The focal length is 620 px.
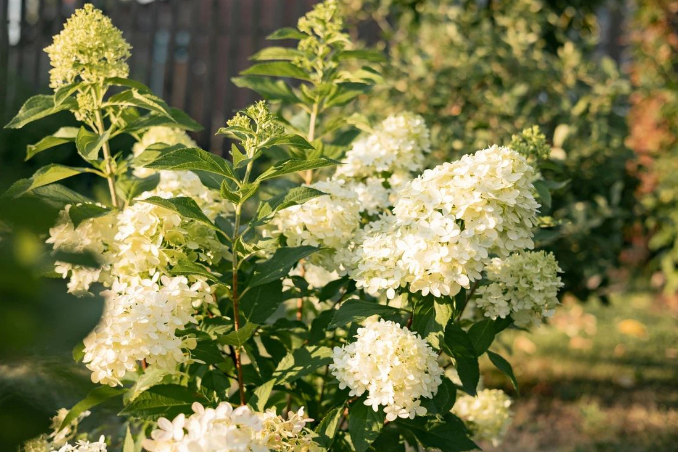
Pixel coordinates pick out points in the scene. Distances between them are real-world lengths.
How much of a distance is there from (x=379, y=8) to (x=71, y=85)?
9.51ft

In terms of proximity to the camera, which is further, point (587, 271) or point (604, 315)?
point (604, 315)

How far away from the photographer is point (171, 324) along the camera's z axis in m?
0.99

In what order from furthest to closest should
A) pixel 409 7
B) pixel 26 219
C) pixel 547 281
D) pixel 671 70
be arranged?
1. pixel 671 70
2. pixel 409 7
3. pixel 547 281
4. pixel 26 219

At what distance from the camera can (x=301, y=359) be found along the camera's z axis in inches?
46.8

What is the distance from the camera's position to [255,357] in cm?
127

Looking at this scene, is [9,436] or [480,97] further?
[480,97]

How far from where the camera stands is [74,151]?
4.41 meters

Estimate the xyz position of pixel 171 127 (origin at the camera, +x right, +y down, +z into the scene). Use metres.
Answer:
(-0.41, -0.24, 1.52)

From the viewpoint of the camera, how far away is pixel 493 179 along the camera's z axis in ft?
3.38

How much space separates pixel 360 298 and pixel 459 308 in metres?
0.25

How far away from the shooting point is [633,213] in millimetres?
2820

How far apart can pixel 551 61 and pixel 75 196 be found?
255cm

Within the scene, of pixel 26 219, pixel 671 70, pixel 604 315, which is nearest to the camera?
pixel 26 219

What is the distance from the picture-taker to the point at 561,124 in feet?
8.96

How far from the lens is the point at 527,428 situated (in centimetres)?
298

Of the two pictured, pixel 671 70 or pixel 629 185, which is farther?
pixel 671 70

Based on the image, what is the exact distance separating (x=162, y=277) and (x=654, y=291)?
18.5 feet

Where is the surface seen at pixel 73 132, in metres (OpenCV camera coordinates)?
(-0.58, -0.20, 1.35)

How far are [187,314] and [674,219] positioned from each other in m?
3.31

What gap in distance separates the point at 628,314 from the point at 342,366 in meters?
4.65

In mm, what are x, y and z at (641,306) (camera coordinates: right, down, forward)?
(2630, 702, 5394)

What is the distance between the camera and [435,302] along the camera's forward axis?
1.12 meters
